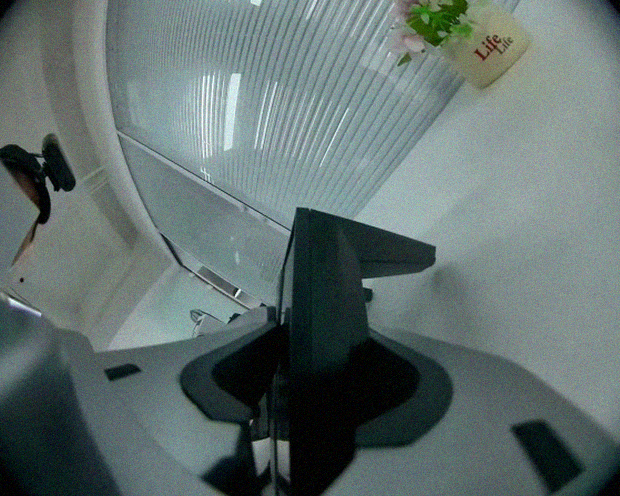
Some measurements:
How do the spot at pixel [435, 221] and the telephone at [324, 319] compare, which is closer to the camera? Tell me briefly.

The telephone at [324, 319] is nearer.

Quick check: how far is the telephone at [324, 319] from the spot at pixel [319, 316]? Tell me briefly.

Roughly 0.1 inches in a straight line.

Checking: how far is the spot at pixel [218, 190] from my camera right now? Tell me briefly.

Roughly 24.2 inches.

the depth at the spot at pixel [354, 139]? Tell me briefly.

About 13.8 inches from the camera.

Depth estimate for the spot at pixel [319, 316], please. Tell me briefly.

Close to 3.1 inches.

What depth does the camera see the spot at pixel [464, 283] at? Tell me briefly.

About 3.5 inches.

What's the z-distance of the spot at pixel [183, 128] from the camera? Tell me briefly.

Approximately 18.4 inches.

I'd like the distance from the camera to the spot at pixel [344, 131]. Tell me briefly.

13.6 inches or so.

